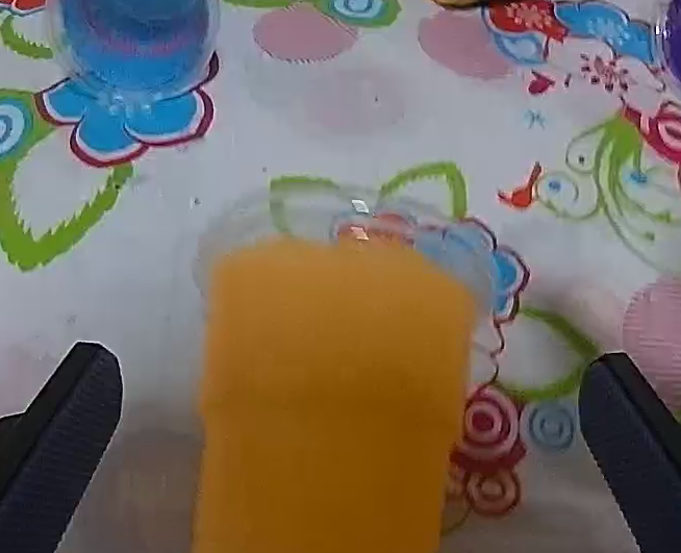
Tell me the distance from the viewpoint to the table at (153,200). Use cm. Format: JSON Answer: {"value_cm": 23.2}
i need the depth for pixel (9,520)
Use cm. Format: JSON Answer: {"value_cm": 7.3}
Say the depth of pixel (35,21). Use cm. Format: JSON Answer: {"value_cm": 31.0}
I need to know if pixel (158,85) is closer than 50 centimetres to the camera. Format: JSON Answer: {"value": true}
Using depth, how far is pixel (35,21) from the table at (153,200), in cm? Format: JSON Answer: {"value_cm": 17.0}
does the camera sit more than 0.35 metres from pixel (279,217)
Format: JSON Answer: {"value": false}
